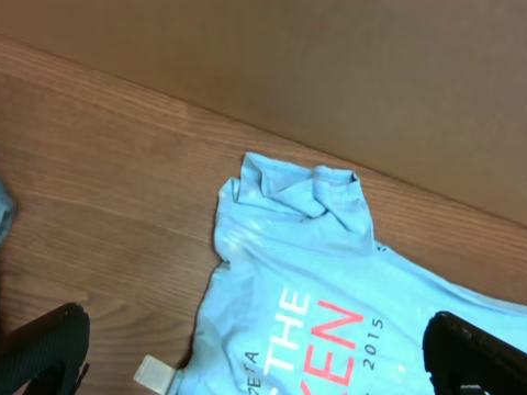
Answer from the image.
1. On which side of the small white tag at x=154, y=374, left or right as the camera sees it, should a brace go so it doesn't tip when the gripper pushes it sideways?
left
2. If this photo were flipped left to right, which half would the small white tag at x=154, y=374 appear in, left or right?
right
